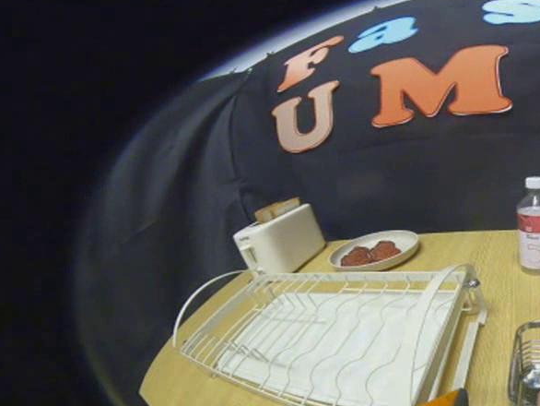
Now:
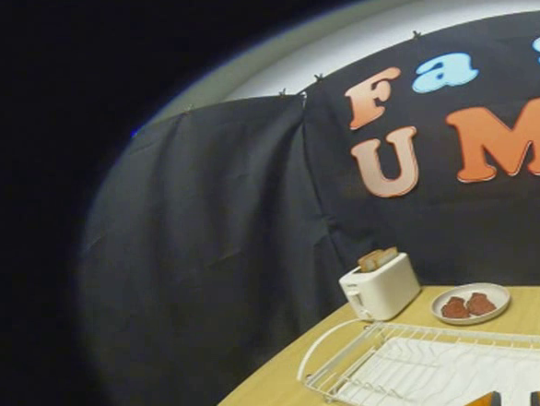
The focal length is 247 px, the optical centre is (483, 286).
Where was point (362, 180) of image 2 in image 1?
[277, 137]
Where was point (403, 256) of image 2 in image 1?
[304, 207]
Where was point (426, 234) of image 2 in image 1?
[336, 186]
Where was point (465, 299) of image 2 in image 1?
[370, 248]
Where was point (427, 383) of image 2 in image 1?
[310, 341]
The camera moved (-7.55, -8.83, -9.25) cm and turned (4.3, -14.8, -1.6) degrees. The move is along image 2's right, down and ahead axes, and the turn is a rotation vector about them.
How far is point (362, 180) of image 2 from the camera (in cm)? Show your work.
Same point in image 1: (277, 137)
Lens distortion: too large to triangulate
Depth by eye ≈ 85.6 cm
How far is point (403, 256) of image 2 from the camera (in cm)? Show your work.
Same point in image 1: (304, 207)
Lens distortion: too large to triangulate
Depth by eye ≈ 75.4 cm
